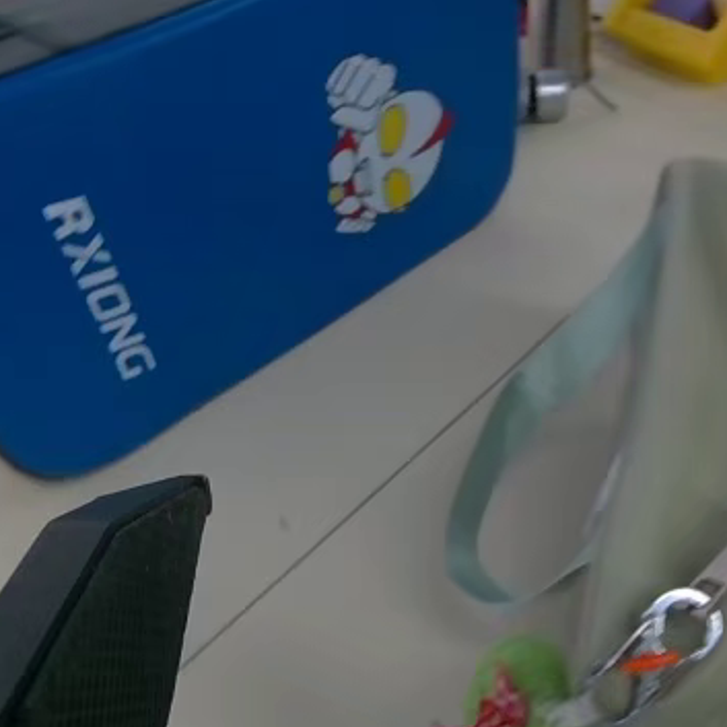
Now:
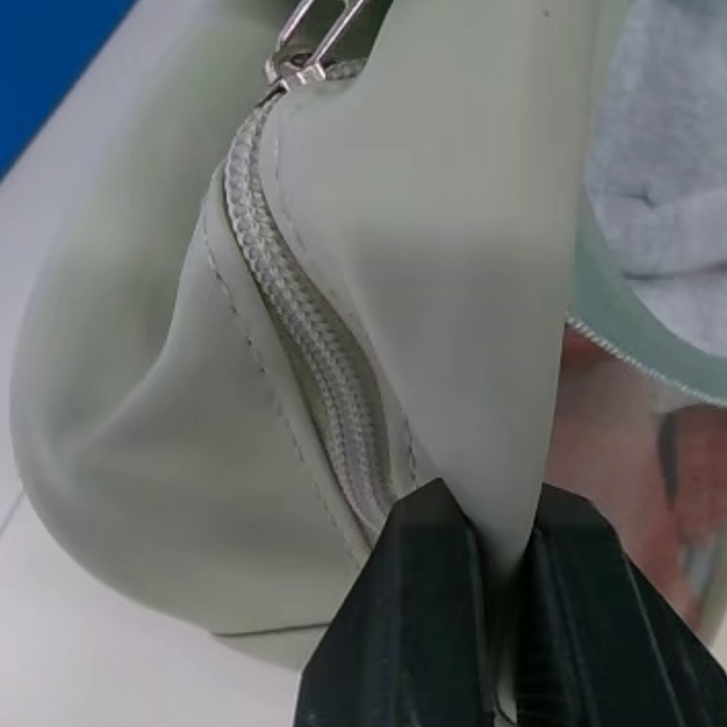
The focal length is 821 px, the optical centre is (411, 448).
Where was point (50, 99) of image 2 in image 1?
[319, 324]
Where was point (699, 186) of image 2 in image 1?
out of view
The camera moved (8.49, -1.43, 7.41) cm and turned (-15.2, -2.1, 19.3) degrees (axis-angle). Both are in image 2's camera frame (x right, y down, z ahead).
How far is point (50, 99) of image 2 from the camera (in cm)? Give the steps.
In image 1: (319, 324)
Lens distortion: small
Corrected for the turn = (319, 324) rotated by (15.2, 2.1, -19.3) degrees = (267, 128)
Parallax in x = 267 - 50 = 217 px
Pixels from centre = 267 - 411 = -144 px
Depth = (focal length * move right - pixels from centre * move ahead) / parallax = (821 * 8.49 - (-144) * 7.41) / 217 = (6970.29 - (-1067.04)) / 217 = 8037.33 / 217 = 37.0 cm
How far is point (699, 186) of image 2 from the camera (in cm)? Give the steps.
In image 1: out of view, so can't triangulate
Estimated depth ~ 19.2 cm
